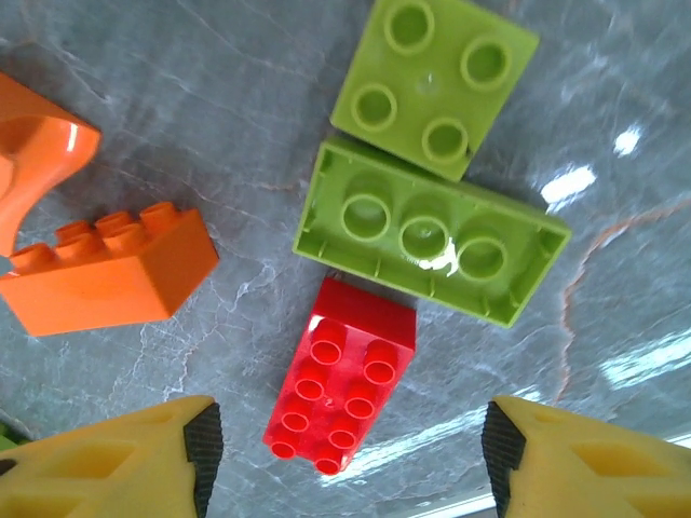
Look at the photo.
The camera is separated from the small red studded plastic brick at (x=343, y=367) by 5 inches.
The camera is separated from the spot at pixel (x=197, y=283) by 5 inches.
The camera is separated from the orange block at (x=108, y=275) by 4 inches.
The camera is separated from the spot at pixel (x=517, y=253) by 4 inches.
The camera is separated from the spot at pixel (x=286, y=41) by 4 inches.
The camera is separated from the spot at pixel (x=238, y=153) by 5 inches.
